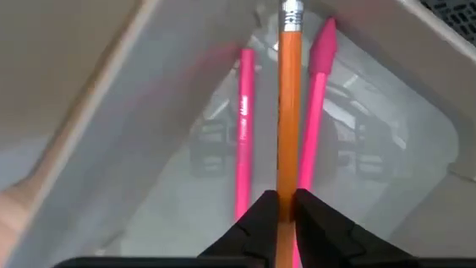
1. Compared with the orange pencil near x=293, y=42, is the pink stick near x=244, y=144 farther from the camera or closer to it?
farther
2. Which horizontal direction does the pink eraser near x=323, y=47 take toward the pink stick near x=244, y=144 in this image, right or left?
left
3. To end up at the pink eraser near x=323, y=47, does the orange pencil near x=293, y=42 have to move farther from the camera or closer to it?
farther
4. Toward the pink eraser near x=323, y=47, does the pink stick near x=244, y=144 need to move up or down in the image?
up
